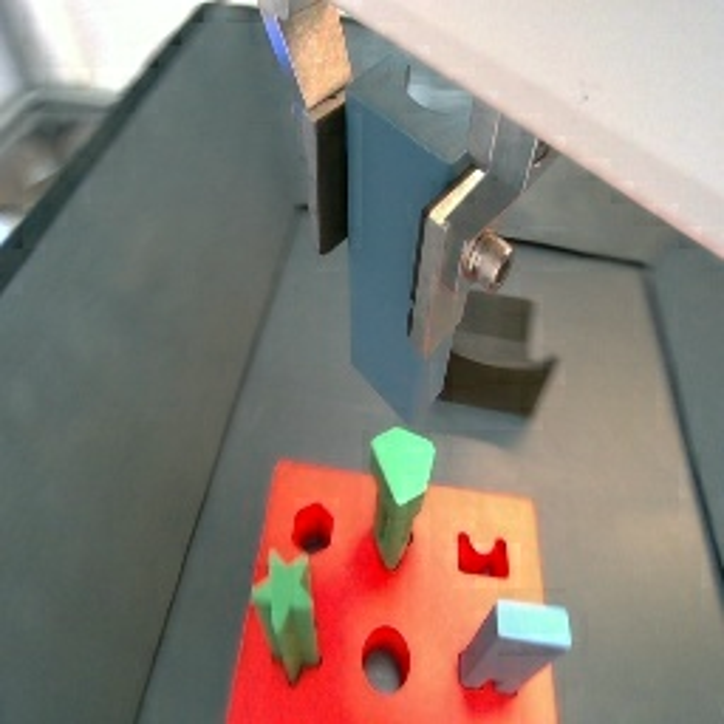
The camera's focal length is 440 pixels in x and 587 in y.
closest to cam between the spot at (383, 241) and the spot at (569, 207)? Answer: the spot at (383, 241)
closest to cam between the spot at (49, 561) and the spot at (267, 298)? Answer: the spot at (49, 561)
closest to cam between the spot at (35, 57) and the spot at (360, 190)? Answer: the spot at (360, 190)
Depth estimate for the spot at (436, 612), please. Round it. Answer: 0.34 meters
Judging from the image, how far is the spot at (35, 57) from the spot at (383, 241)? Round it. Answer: 0.98 meters
